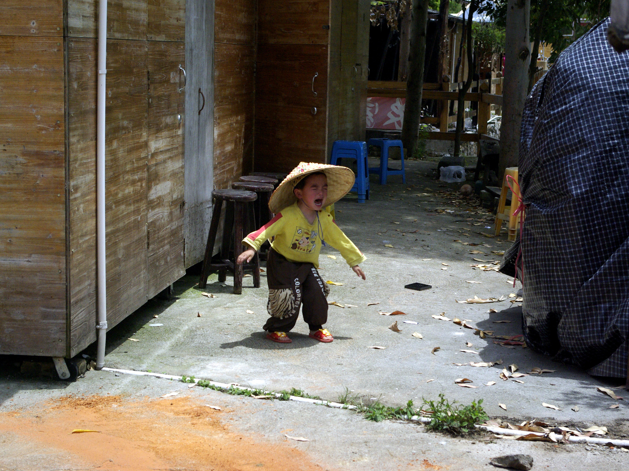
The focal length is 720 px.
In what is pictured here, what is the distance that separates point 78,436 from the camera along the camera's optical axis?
3.85 metres

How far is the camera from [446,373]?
16.3ft

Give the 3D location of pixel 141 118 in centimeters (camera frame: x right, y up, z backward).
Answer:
(-131, 89, -542)

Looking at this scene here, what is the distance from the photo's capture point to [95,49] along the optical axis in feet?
14.8

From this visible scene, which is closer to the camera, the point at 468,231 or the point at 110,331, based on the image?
the point at 110,331

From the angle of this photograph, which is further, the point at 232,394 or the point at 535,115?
the point at 535,115

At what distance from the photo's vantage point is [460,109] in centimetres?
1680

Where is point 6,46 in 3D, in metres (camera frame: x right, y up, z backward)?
(-1.76, 1.09, -4.10)

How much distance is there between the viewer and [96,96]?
4532 millimetres

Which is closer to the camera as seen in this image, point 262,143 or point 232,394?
point 232,394

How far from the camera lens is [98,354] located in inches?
190

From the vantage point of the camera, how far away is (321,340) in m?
5.64

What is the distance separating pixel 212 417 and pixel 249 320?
199 cm

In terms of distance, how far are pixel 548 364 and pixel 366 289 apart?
232cm

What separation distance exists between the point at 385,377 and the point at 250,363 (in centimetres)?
96

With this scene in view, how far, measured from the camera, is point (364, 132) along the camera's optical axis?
1527 cm

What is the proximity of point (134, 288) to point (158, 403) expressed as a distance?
1.33 metres

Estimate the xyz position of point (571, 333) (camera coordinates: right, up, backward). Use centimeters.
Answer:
(182, -70, -507)

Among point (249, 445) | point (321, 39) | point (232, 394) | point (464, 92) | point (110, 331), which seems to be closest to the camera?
point (249, 445)

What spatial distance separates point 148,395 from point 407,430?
63.9 inches

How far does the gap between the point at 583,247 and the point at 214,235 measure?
137 inches

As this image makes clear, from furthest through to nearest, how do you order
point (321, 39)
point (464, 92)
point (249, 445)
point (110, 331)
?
point (464, 92), point (321, 39), point (110, 331), point (249, 445)

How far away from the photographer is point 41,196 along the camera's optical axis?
423 centimetres
